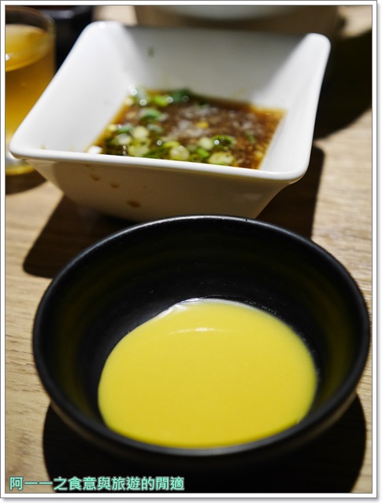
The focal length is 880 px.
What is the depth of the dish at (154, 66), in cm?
44.3
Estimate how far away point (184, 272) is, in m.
0.316
